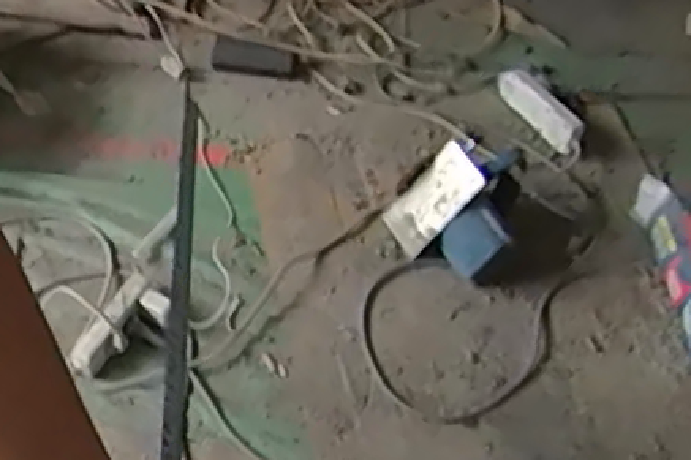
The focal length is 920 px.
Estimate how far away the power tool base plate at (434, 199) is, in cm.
144.0
